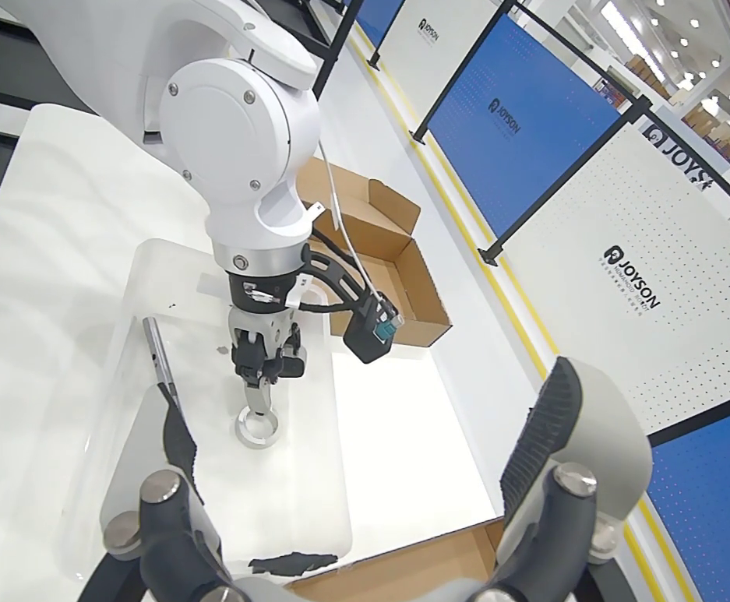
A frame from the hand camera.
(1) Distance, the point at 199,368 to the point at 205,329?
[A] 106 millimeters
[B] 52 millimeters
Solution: [B]
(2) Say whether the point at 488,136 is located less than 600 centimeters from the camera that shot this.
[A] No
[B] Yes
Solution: [B]
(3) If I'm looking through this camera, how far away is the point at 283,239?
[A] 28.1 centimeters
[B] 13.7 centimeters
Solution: [A]
